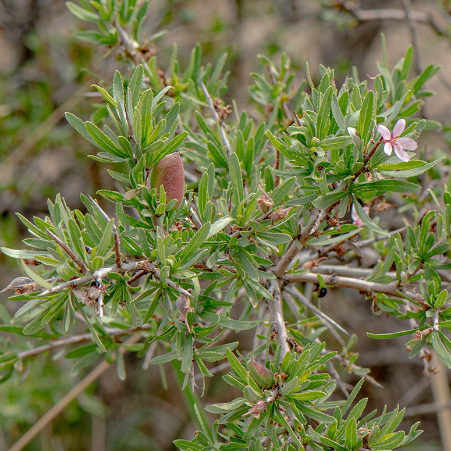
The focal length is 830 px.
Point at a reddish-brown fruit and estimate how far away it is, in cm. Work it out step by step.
Pixel: (169, 176)
Edge pixels: (166, 155), (173, 200)
Span in the image = sqrt((173 - 166)^2 + (200 - 155)^2) = 46 px
Actual span: about 1.9 cm
Distance from the camera = focal length * actual span / span in the image = 830 * 1.9 / 46 = 34.3 cm
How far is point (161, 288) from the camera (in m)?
0.339
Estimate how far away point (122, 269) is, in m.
0.334
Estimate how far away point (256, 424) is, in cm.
34.4
